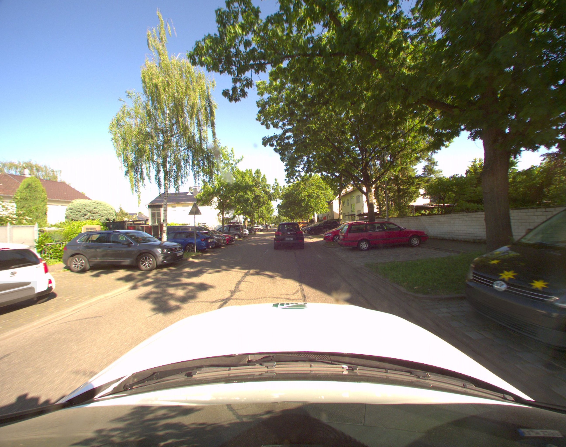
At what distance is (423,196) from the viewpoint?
13240mm

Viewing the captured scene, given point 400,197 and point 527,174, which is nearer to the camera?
point 400,197

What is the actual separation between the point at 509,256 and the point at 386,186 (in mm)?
16364

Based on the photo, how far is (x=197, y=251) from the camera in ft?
41.5

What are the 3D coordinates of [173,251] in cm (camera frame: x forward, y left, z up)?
(915, 489, -125)

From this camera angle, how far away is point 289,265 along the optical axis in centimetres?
805

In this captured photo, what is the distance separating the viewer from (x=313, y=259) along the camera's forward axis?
933 centimetres

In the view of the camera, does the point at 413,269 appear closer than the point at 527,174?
Yes

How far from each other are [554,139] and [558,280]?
453 cm

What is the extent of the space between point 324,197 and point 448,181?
90.5ft

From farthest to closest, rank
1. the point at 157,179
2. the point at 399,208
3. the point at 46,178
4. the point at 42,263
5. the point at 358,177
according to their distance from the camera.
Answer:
the point at 46,178
the point at 399,208
the point at 358,177
the point at 157,179
the point at 42,263

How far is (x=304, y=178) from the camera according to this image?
22953mm

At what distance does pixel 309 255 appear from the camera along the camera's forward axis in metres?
10.4

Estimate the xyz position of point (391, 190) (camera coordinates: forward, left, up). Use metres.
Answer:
(17.06, -8.44, 2.50)

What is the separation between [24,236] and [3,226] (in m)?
2.61

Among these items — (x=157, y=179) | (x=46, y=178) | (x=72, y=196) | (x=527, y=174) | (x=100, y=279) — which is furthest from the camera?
(x=46, y=178)

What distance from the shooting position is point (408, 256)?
8.61 metres

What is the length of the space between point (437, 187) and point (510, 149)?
8902 millimetres

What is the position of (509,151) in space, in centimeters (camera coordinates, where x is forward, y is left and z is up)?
(531, -557, 175)

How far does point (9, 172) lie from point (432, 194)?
4915cm

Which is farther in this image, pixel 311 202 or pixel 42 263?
pixel 311 202

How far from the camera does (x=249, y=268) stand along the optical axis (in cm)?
790

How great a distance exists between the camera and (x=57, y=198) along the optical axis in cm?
2474
